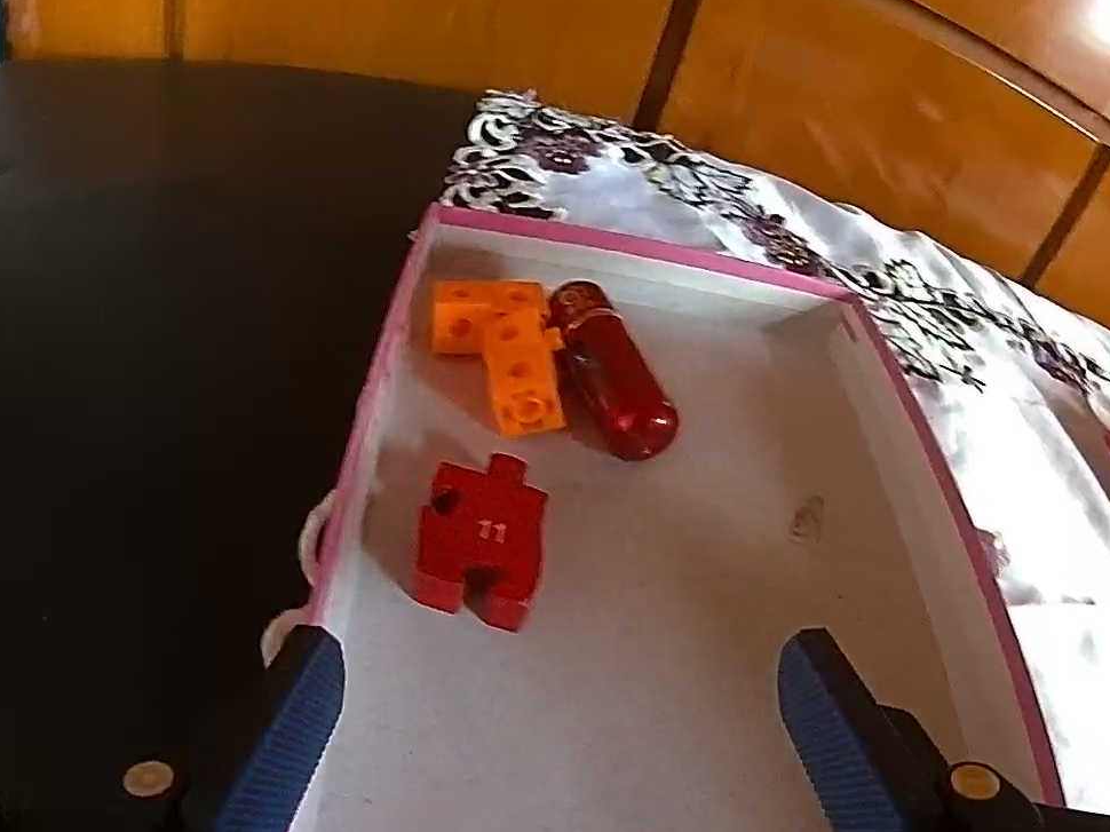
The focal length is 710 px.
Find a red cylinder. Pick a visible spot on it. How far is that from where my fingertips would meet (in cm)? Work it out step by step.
Where the fingertips would meet: at (557, 630), depth ~ 13.1 cm
Red cylinder: at (605, 366), depth ~ 22.6 cm
Ahead = object depth - fingertip depth = 22.6 - 13.1 = 9.5 cm
Right of the fingertips ~ 1.5 cm
Down from the fingertips ~ -6.1 cm
Distance = sqrt(ahead**2 + right**2 + down**2) = sqrt(9.5**2 + 1.5**2 + (-6.1)**2) = 11.4 cm
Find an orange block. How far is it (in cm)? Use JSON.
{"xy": [516, 351], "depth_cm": 22.0}
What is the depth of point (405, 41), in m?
0.442
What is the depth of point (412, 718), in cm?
15.5
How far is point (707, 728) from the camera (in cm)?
16.9
